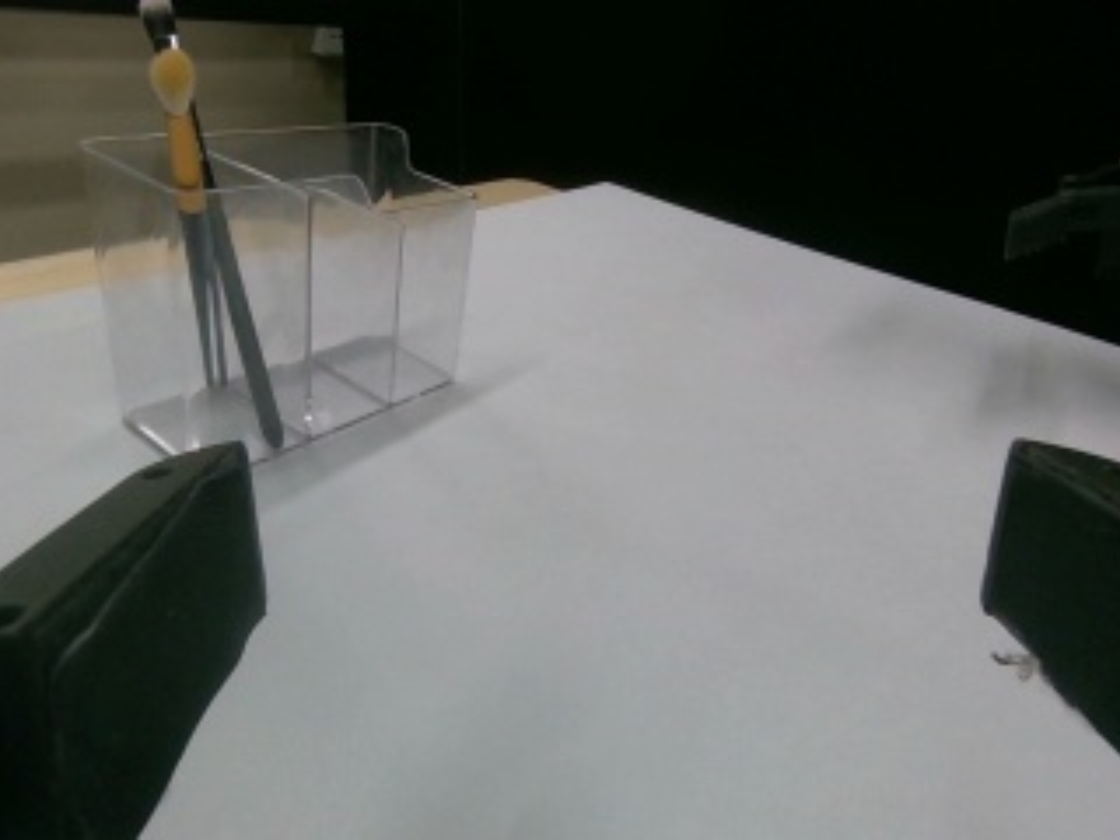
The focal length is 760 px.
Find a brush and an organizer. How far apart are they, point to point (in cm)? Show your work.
Brush: at (173, 68), depth ≈ 17.8 cm
Organizer: at (285, 278), depth ≈ 24.4 cm
Difference in the image plane ≈ 3.7 cm
Depth difference = 24.4 - 17.8 = 6.6 cm
Distance = √(difference in the image plane² + depth difference²) = √(3.7² + 6.6²) = 7.6 cm
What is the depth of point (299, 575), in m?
0.230
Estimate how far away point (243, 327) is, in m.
0.240
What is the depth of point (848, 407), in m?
0.388
